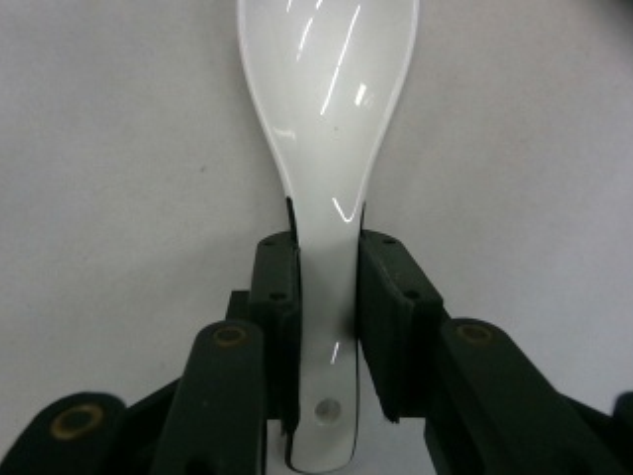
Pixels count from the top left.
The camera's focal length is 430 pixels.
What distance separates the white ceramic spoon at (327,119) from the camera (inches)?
3.5 in.
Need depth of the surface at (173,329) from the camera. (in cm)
10.4 cm.
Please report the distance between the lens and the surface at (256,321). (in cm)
7.0 cm.
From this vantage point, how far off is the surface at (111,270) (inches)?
4.0 in.
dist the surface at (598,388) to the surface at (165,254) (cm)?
13.1 cm.
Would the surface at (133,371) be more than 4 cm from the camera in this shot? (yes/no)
Yes.
